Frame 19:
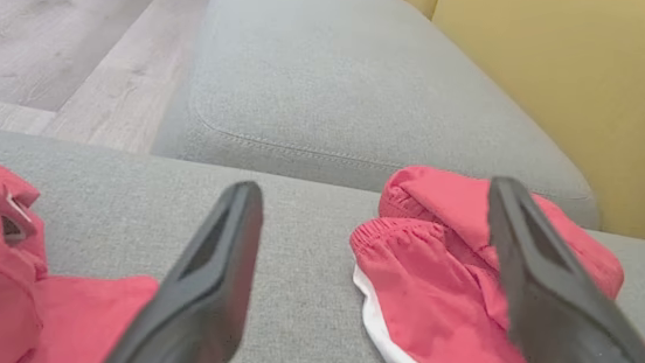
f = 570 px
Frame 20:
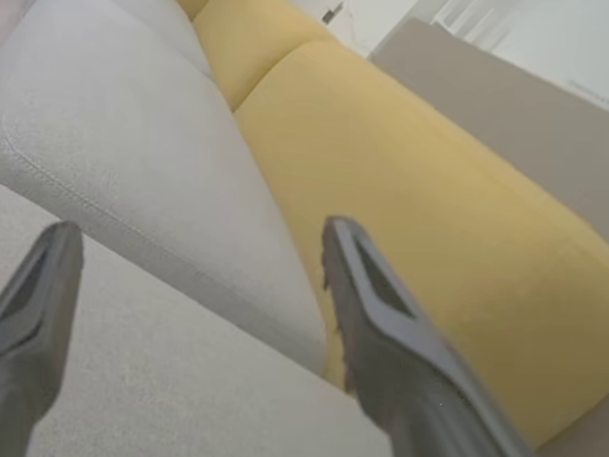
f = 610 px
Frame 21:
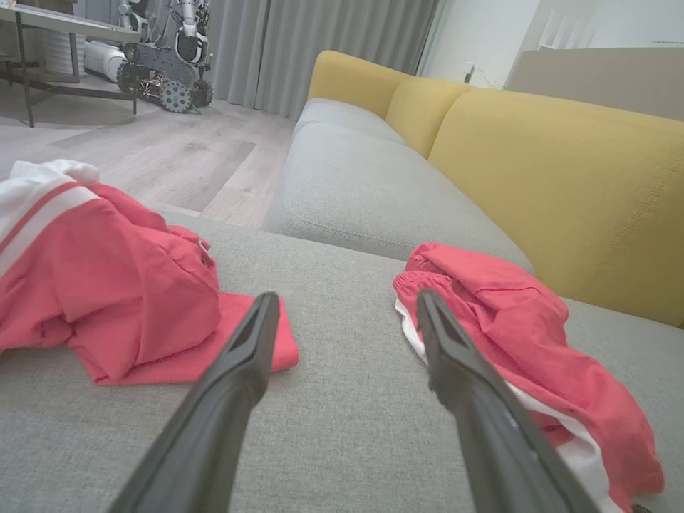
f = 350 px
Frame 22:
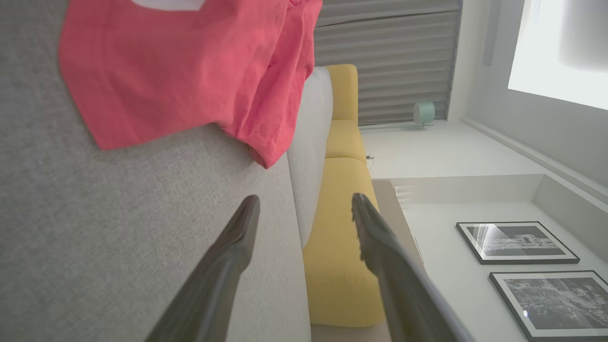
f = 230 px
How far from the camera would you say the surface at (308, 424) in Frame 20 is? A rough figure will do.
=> Close to 53 cm.
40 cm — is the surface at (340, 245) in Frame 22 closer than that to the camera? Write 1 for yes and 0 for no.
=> 0
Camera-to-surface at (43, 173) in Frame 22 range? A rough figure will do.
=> Maybe 10 cm.
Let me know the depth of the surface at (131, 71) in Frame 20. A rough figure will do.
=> About 104 cm.
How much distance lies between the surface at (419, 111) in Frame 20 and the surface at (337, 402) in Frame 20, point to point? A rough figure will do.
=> Around 74 cm.
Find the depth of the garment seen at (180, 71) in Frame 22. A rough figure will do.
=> I'd say 11 cm.
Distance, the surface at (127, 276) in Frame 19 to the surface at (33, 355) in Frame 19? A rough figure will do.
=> My estimate is 8 cm.
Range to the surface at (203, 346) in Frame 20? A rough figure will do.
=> Somewhere near 50 cm.
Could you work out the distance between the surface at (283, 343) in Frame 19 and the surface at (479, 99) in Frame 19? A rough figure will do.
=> Somewhere around 65 cm.
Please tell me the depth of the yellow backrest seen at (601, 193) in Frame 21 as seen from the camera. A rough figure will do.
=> It's about 67 cm away.
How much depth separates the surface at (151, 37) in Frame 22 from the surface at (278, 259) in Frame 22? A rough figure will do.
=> Depth difference is 26 cm.
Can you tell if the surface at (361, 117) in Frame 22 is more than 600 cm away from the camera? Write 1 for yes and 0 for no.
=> 0
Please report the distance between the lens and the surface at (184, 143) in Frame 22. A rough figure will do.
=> That's 17 cm.
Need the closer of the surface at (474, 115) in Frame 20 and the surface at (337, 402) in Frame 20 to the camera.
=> Pretty sure it's the surface at (337, 402) in Frame 20.
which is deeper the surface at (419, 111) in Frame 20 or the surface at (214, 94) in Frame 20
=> The surface at (214, 94) in Frame 20, by depth.
